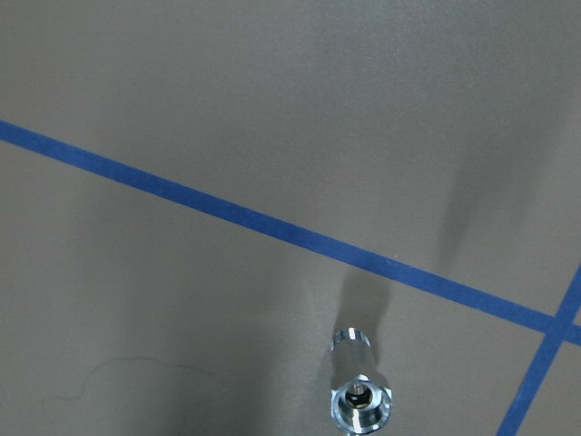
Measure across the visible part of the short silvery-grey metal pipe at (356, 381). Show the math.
Physical size: about 2.2 cm
Edge pixels: (331, 381), (386, 381)
Size in pixels = 386 - 331 = 55 px
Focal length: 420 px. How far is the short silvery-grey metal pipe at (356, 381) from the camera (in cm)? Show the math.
Distance = focal length * physical size / size in pixels = 420 * 2.2 / 55 = 16.8 cm
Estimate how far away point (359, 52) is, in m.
0.203
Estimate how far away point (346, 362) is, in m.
0.186
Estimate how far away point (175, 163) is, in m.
0.215
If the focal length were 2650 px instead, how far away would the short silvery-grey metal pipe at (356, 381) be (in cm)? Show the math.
Distance = focal length * physical size / size in pixels = 2650 * 2.2 / 55 = 106.0 cm
